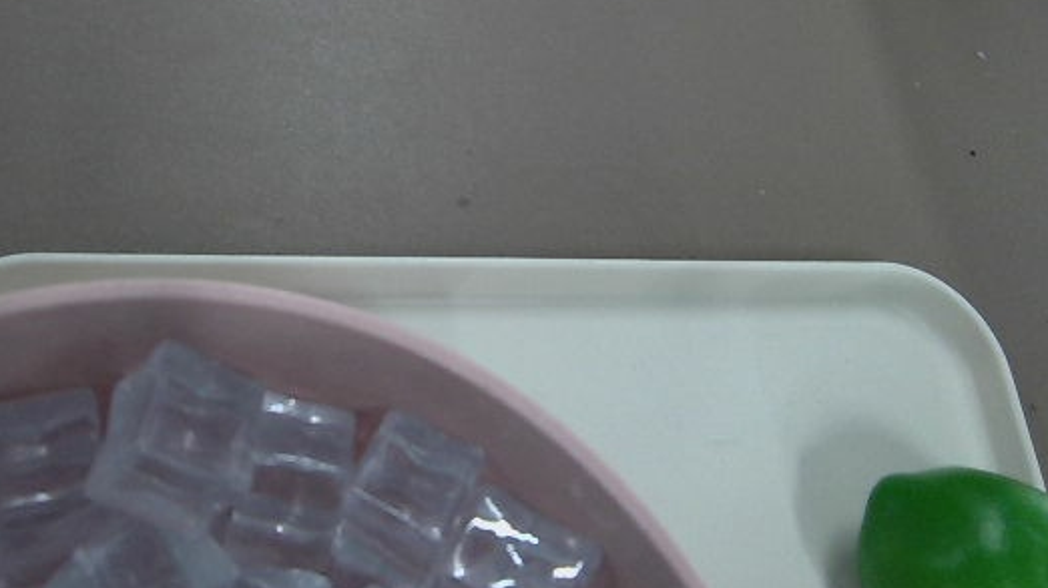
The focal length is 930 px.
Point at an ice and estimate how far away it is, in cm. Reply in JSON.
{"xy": [418, 474], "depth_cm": 16.4}
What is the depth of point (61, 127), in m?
0.261
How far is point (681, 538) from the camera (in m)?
0.248
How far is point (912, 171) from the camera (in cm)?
31.5
